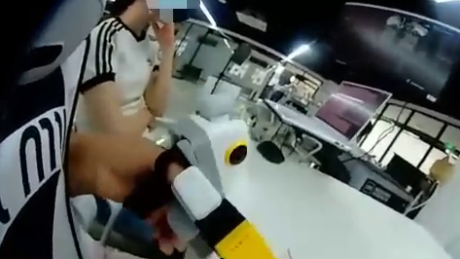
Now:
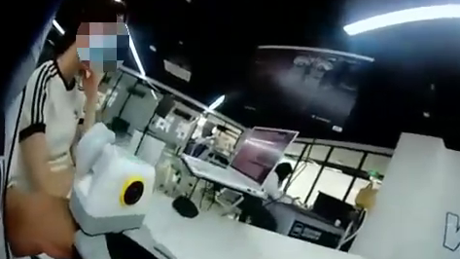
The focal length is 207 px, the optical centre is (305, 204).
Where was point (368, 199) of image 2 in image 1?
[442, 172]
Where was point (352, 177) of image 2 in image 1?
[429, 146]
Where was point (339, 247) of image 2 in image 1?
[406, 213]
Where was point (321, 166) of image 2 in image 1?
[399, 129]
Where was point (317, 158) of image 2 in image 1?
[397, 119]
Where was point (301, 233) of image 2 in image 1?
[372, 191]
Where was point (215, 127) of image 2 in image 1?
[293, 75]
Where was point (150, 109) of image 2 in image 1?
[224, 57]
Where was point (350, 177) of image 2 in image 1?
[427, 145]
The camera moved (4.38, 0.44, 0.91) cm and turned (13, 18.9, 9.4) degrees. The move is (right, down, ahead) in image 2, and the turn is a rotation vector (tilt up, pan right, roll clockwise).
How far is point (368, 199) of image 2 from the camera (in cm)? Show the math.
In image 1: (442, 172)
Lens distortion: too large to triangulate
Depth by eye ≈ 275.4 cm
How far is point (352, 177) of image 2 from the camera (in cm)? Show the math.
In image 1: (429, 146)
Lens distortion: too large to triangulate
Depth by eye ≈ 407.8 cm
